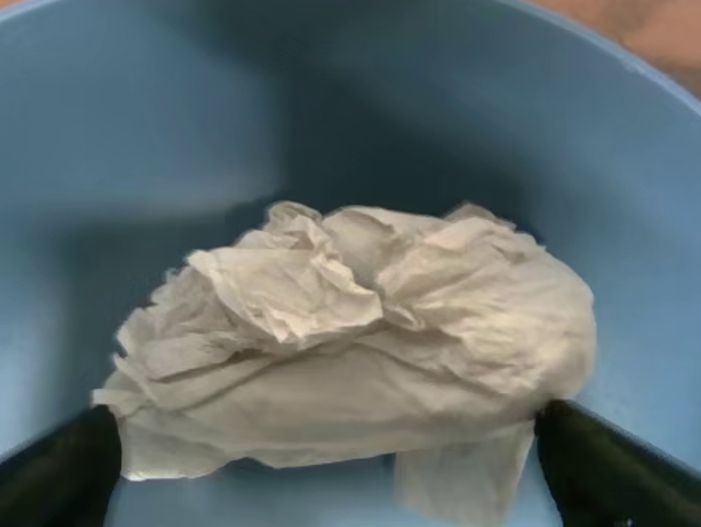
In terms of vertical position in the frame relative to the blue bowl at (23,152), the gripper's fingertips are further down.
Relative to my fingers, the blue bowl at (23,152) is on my left.
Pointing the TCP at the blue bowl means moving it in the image up.
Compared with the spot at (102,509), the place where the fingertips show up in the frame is higher.
